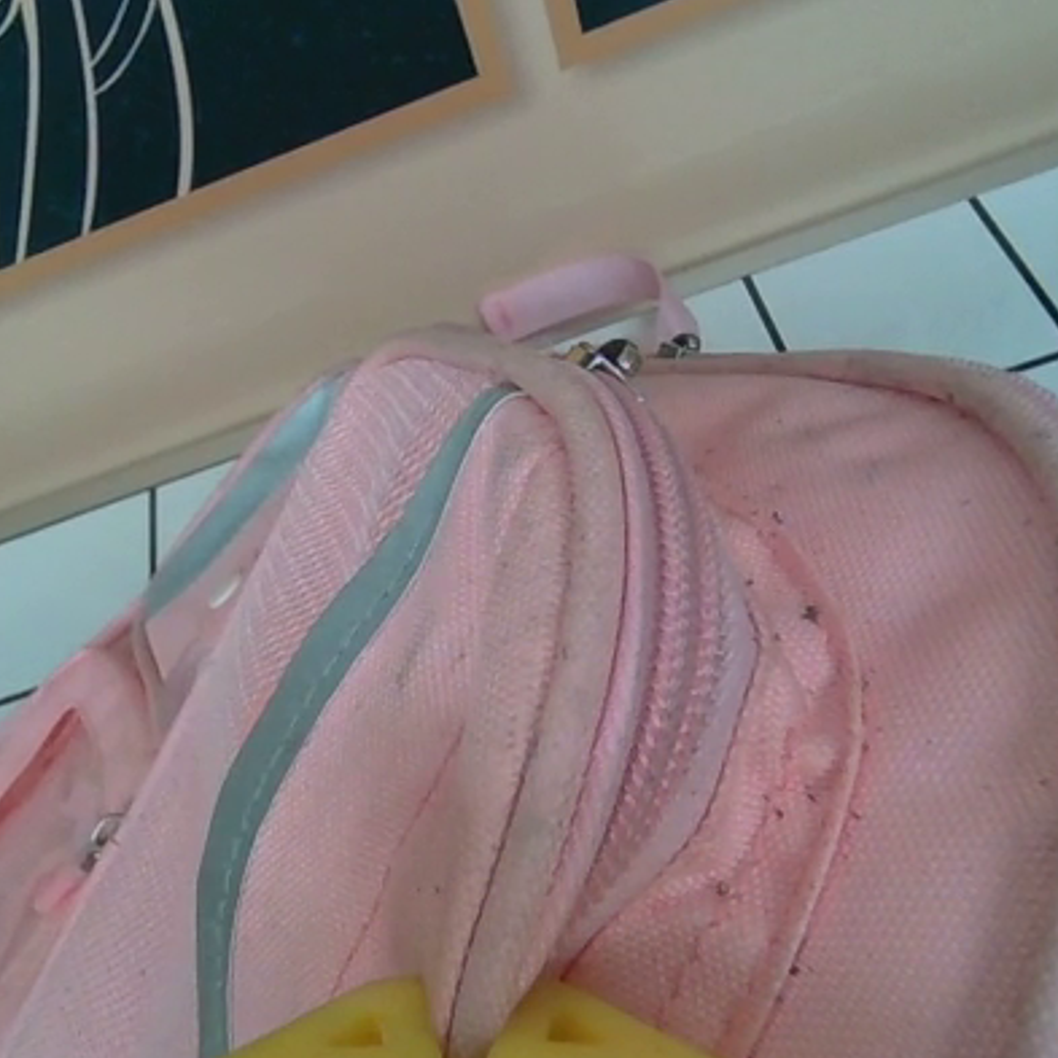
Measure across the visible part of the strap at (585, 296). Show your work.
Real size ≈ 8.9 cm
Endpoints: (488, 293), (679, 300)
Size in the image = √((679 - 488)² + (300 - 293)²) = 191 px
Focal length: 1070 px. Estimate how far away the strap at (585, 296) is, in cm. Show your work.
Distance = focal length · real size / size in the image = 1070 · 8.9 / 191 = 49.9 cm
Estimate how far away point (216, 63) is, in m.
0.41
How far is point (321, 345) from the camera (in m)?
0.52
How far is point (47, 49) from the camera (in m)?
0.40
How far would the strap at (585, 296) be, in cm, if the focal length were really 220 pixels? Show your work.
Distance = focal length · real size / size in the image = 220 · 8.9 / 191 = 10.3 cm
